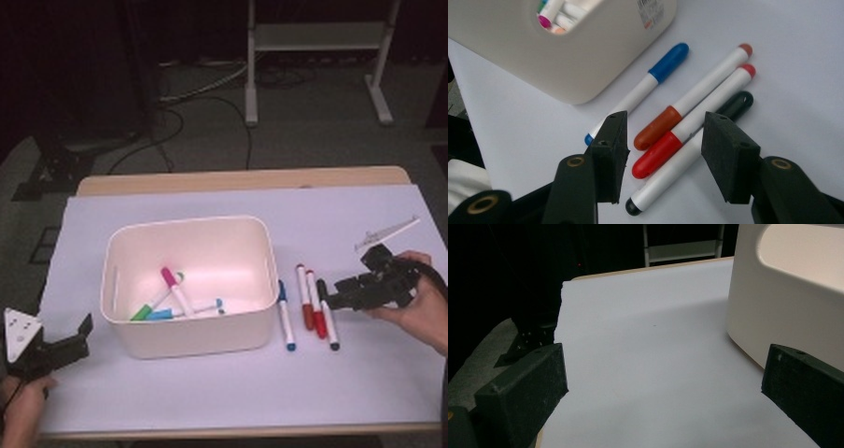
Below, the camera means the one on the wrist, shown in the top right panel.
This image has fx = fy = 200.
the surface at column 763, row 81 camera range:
7.0 inches.
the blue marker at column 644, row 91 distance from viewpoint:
7.7 inches.
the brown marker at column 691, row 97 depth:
7.0 inches.
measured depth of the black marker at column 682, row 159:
6.3 inches.
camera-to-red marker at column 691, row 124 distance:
6.7 inches.
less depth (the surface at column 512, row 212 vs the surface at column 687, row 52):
The surface at column 512, row 212.
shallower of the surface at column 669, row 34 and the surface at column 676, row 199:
The surface at column 676, row 199.
